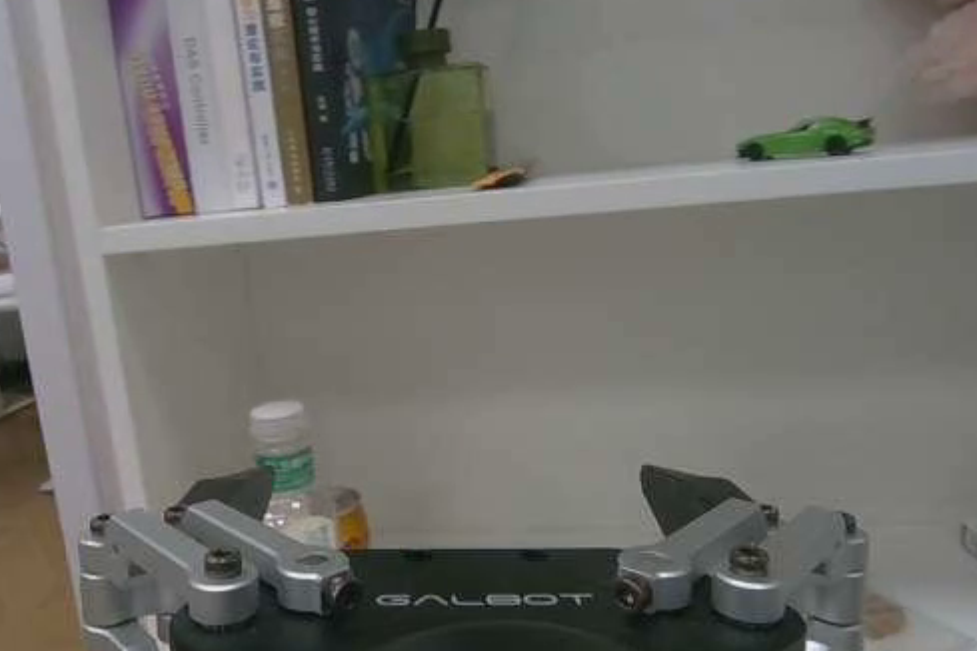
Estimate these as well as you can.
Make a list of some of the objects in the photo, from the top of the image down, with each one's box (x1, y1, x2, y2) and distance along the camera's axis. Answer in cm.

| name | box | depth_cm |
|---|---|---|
| green glass bottle | [368, 28, 493, 192] | 58.1 |
| green toy car | [737, 116, 875, 162] | 49.1 |
| clear plastic bottle | [250, 401, 334, 545] | 55.1 |

